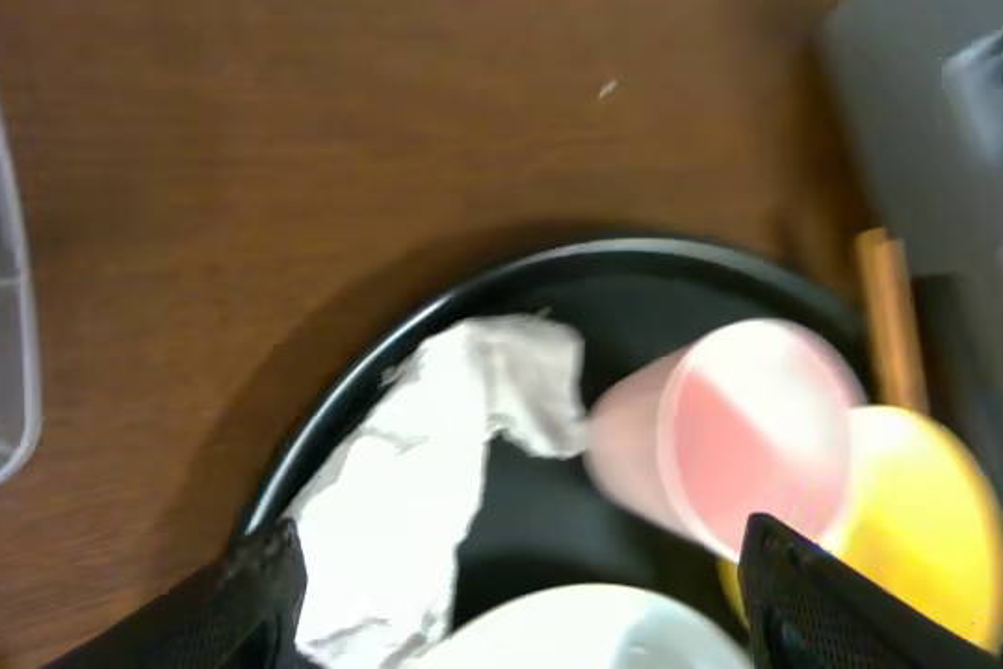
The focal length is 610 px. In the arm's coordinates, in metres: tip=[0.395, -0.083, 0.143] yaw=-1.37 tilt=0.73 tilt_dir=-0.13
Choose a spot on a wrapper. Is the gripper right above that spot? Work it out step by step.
Wrapper: pixel (418, 487)
Where the gripper would land: (423, 507)
Offset right in the image ~ -0.002 m
Offset up in the image ~ 0.006 m
Image right, in the arm's axes = (cos(yaw), sin(yaw)) = (cos(-1.37), sin(-1.37)) = (0.199, -0.980)
Image up, in the arm's axes = (-sin(yaw), cos(yaw)) = (0.980, 0.199)
Move = offset right * image right + offset up * image up = -0.002 * (0.199, -0.980) + 0.006 * (0.980, 0.199) = (0.005, 0.003) m
Target = tip + move = (0.395, -0.083) + (0.005, 0.003) = (0.400, -0.080) m
Length of the move = sqrt(0.005**2 + 0.003**2) = 0.006 m
Lined up (within 0.02 m)? 0.006 < 0.02, so yes
